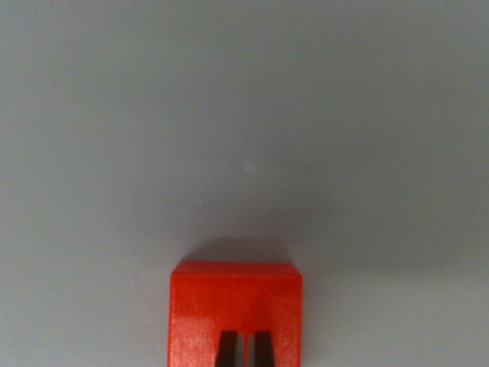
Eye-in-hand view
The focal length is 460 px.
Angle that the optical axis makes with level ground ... 88 degrees
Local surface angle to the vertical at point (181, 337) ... 86 degrees
